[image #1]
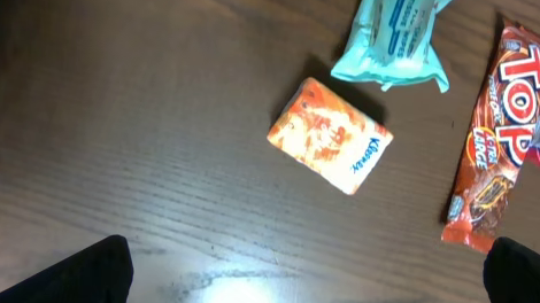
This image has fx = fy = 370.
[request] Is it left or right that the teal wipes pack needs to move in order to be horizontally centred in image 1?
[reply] left
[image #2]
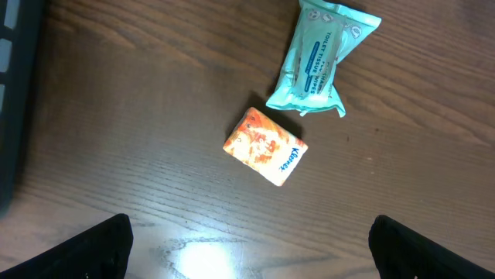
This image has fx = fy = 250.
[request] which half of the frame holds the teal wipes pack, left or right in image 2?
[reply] right
